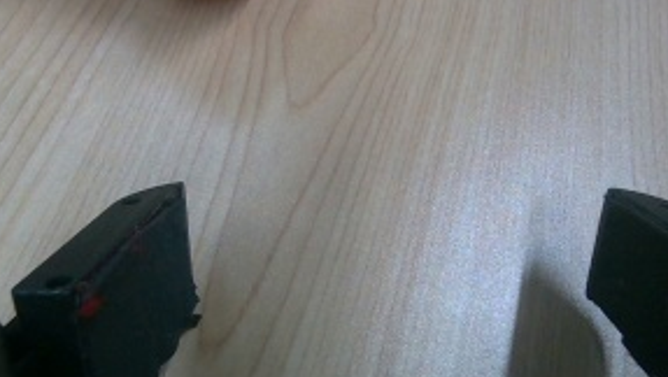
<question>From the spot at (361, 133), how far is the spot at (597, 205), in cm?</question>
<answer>5.5 centimeters.</answer>
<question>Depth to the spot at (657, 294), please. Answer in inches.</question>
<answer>2.9 inches.</answer>
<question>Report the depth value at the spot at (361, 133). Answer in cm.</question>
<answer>11.8 centimeters.</answer>
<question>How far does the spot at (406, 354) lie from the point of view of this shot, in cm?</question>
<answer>9.5 centimeters.</answer>
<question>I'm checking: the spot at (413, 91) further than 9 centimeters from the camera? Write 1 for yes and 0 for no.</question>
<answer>1</answer>
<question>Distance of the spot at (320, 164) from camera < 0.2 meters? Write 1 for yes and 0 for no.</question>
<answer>1</answer>
